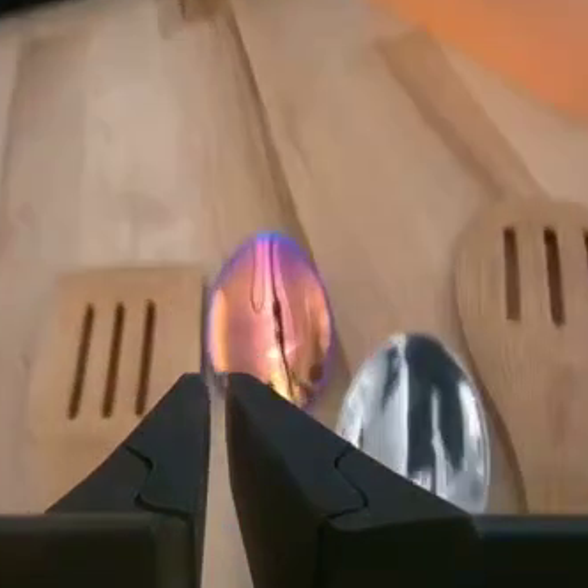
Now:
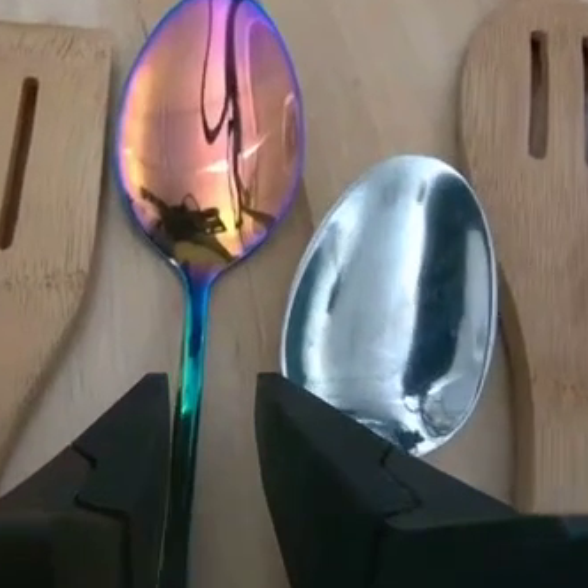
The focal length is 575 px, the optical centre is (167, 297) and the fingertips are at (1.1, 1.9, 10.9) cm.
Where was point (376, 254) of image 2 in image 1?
[388, 403]
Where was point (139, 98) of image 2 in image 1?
[217, 312]
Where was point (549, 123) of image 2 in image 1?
[521, 294]
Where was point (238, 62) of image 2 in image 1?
[279, 284]
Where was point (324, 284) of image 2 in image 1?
[355, 427]
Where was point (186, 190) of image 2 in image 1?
[256, 368]
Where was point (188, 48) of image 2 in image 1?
[246, 277]
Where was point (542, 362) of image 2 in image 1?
[533, 477]
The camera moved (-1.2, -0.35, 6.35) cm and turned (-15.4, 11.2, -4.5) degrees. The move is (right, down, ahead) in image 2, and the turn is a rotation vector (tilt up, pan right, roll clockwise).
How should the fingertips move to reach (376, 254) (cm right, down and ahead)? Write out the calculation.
In image 1: (388, 403)
Lens distortion: small
Corrected for the turn = (388, 403) rotated by (15.4, -11.2, 4.5) degrees = (261, 257)
Parallax in x = 261 − 376 = -115 px
Pixels from centre = 261 − 167 = 94 px
Depth = (focal length × move right − pixels from centre × move ahead) ÷ parallax = (575 × (-1.2) − 94 × 6.35) ÷ (-115) = (-690 − 596.9) ÷ (-115) = -1286.9 ÷ (-115) = 11.2 cm
Right of the camera = (x − centre x) × depth ÷ focal length = (376 − 167) × 11.2 ÷ 575 = 4.1 cm
Down from the camera = (y − centre y) × depth ÷ focal length = (254 − 297) × 11.2 ÷ 575 = -0.8 cm
Offset = (right, down, depth) − fingertips = (4.1, -0.8, 11.2) − (1.1, 1.9, 10.9) = (3.0, -2.7, 0.3) cm
Would closing now pinch that exact spot? no
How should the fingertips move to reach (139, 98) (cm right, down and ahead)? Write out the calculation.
In image 1: (217, 312)
Lens distortion: small
Corrected for the turn = (217, 312) rotated by (15.4, -11.2, 4.5) degrees = (108, 154)
Parallax in y = 154 − 98 = 56 px
Pixels from centre = 154 − 297 = -143 px
Depth = (focal length × move down − pixels from centre × move ahead) ÷ parallax = (575 × (-0.35) − (-143) × 6.35) ÷ 56 = (-201.25 − (-908.05)) ÷ 56 = 706.8 ÷ 56 = 12.6 cm
Right of the camera = (x − centre x) × depth ÷ focal length = (139 − 167) × 12.6 ÷ 575 = -0.6 cm
Down from the camera = (y − centre y) × depth ÷ focal length = (98 − 297) × 12.6 ÷ 575 = -4.4 cm
Offset = (right, down, depth) − fingertips = (-0.6, -4.4, 12.6) − (1.1, 1.9, 10.9) = (-1.7, -6.3, 1.7) cm
Would closing now pinch that exact spot? no
